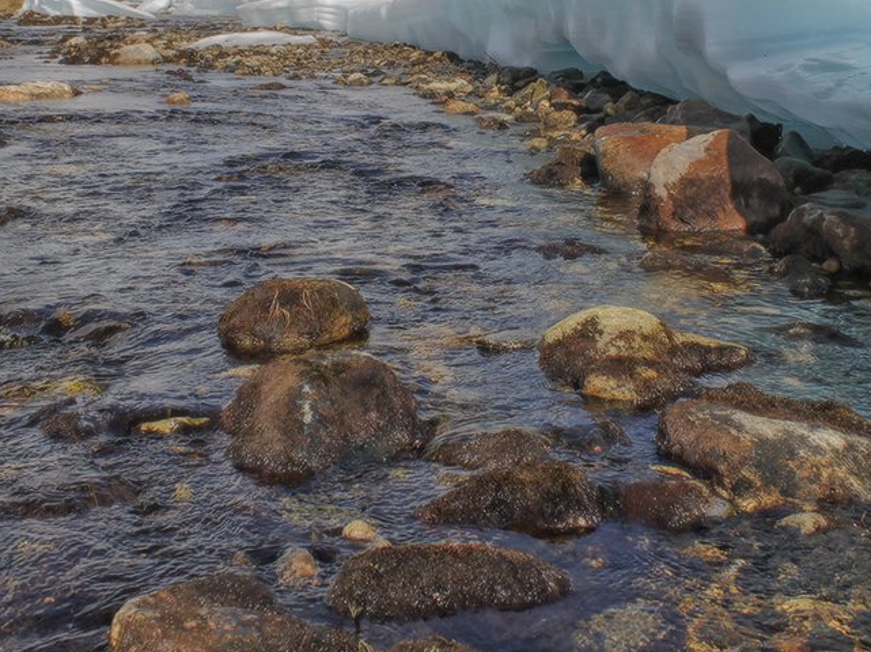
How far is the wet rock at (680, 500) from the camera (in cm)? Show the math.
Edge pixels: (616, 498), (732, 511)
Actual size ~ 35.4 cm
Size in the image = sqrt((732 - 616)**2 + (511 - 498)**2) = 117 px
Focal length ~ 1140 px
Depth = focal length * actual size / size in the image = 1140 * 35.4 / 117 = 344.9 cm
